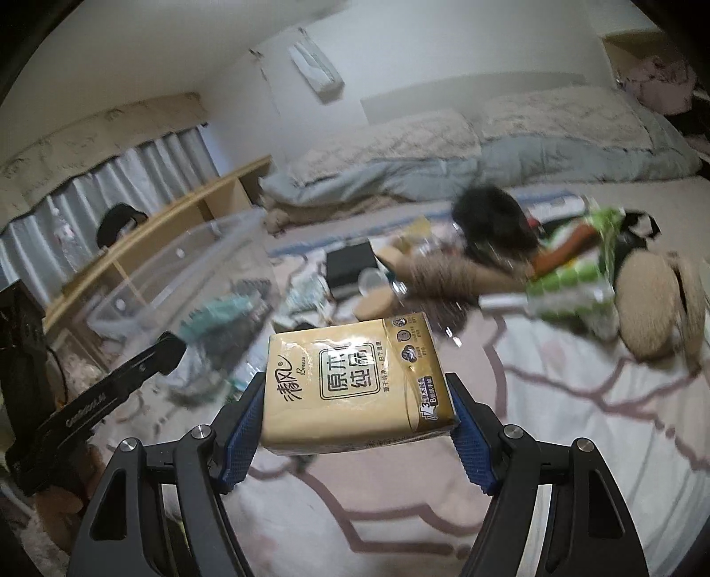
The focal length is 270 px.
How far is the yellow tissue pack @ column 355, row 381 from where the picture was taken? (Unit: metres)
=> approximately 0.098m
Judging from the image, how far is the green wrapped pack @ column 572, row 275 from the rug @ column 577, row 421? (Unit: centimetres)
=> approximately 14.9cm
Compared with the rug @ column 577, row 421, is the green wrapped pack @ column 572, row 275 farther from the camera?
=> yes
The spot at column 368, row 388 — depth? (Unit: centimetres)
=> approximately 9.6cm
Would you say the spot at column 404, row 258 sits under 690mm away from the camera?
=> yes
